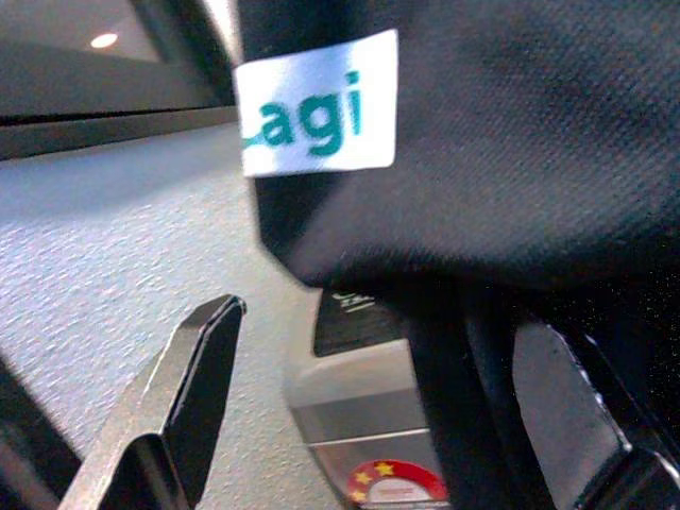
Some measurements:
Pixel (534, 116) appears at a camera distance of 0.072 meters.
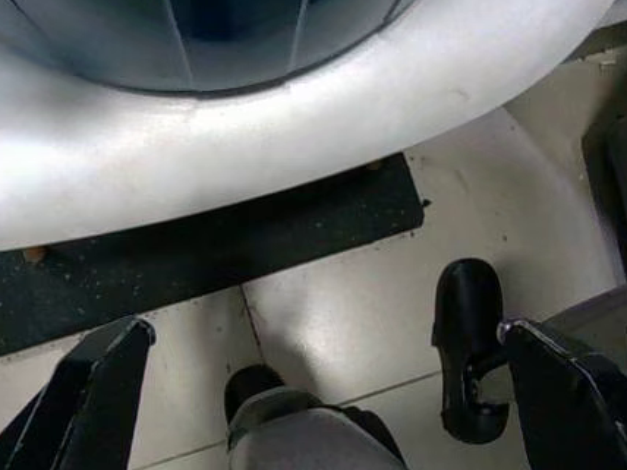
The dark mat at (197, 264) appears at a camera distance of 0.643 meters.
